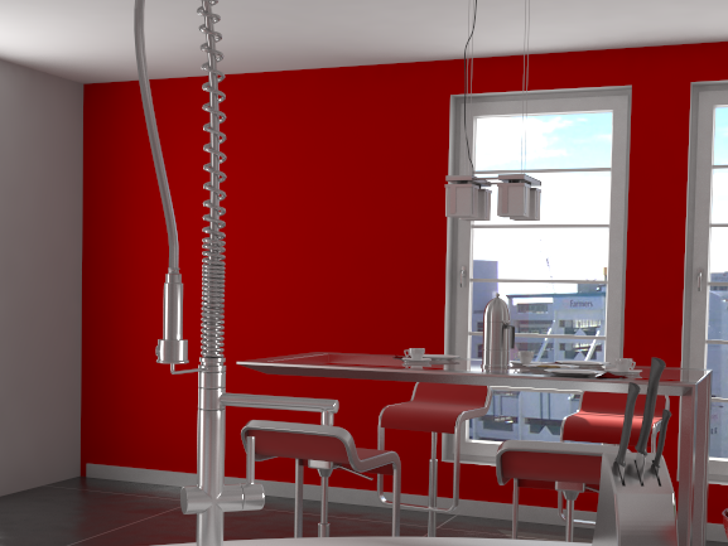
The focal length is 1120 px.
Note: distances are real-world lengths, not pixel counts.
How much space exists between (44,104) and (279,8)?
2.31m

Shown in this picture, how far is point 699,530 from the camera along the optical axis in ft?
14.4

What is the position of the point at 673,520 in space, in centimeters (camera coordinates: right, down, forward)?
(45, 36, 163)

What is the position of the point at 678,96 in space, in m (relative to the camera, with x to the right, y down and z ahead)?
(1.64, -0.92, 6.04)

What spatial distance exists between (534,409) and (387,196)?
1.49 m

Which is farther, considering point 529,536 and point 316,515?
point 316,515

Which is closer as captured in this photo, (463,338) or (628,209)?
(628,209)

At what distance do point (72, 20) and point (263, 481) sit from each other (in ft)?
9.66

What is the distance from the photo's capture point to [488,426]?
255 inches

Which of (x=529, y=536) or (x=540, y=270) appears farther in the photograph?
(x=540, y=270)

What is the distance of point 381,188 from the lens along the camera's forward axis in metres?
6.61

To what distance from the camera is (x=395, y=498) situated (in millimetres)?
3844

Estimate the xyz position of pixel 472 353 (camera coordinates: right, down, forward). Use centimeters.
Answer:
(63, 47, 653)

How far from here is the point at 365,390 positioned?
21.7ft

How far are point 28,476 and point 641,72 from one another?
4309 millimetres

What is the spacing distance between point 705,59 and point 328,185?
7.21ft

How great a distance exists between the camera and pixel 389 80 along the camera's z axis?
21.7 feet

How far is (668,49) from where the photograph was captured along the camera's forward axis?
19.9 ft

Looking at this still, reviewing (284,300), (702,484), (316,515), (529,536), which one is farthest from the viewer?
(284,300)

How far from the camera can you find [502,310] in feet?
14.2

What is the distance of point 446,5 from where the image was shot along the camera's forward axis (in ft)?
17.3

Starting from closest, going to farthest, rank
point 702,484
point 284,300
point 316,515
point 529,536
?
point 702,484
point 529,536
point 316,515
point 284,300

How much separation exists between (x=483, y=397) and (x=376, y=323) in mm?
1376
